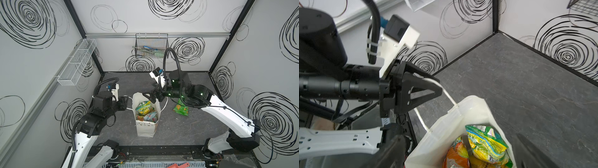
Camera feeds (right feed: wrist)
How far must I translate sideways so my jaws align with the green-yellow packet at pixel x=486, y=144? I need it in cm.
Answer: 7.4 cm to the right
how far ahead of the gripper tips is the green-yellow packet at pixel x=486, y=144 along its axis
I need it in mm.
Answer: about 139 mm
